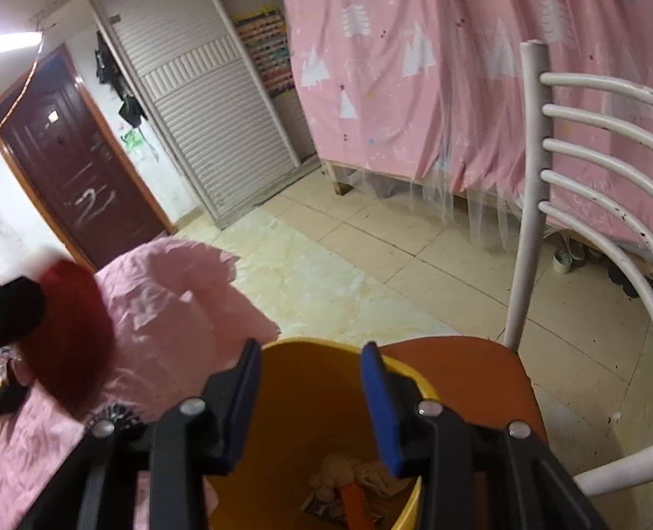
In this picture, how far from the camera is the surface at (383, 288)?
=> Roughly 118.8 centimeters.
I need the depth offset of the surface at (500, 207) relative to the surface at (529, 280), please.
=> I'd say 56.9 centimeters.
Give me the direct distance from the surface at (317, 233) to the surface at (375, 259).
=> approx 42.5 centimeters
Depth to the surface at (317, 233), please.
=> The surface at (317, 233) sits about 162.7 centimeters away.
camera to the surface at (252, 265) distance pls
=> Roughly 162.7 centimeters.
